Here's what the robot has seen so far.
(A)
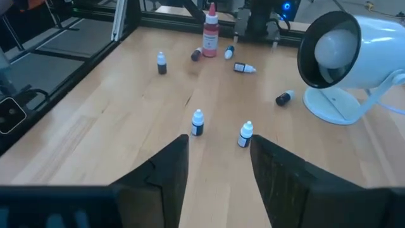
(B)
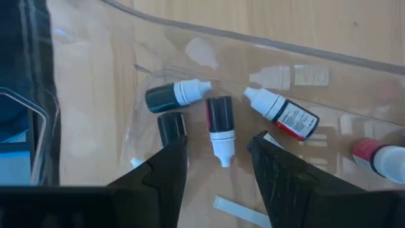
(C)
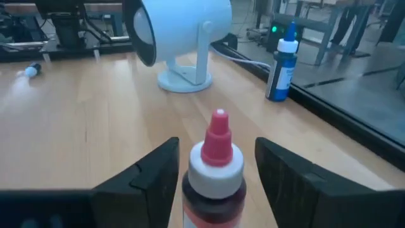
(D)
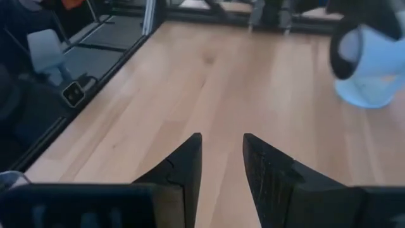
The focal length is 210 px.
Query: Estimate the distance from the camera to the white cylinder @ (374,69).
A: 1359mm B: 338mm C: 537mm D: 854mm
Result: B
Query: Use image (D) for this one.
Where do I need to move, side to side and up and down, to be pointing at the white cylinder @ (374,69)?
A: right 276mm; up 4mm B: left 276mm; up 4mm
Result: A
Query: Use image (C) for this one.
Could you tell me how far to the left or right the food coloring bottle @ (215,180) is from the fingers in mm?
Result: Left 5mm.
